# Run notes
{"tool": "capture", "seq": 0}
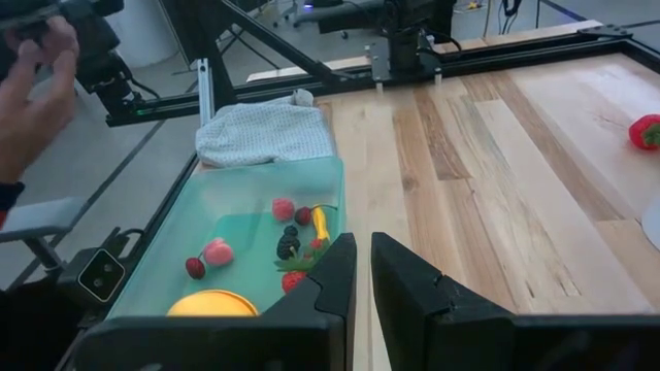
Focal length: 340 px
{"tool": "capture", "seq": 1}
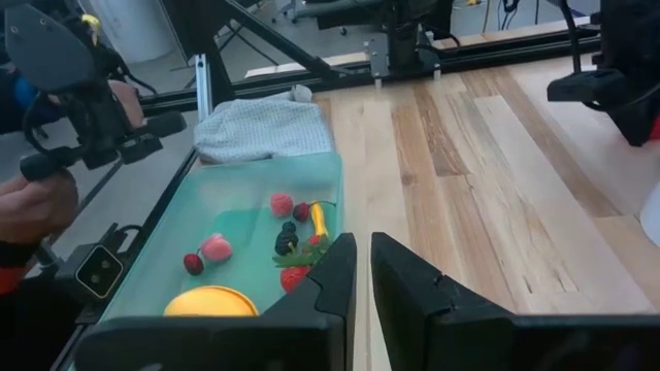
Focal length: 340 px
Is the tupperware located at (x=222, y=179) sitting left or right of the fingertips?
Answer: I'd say left.
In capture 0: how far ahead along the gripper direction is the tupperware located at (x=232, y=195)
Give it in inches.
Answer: About 11.7 in.
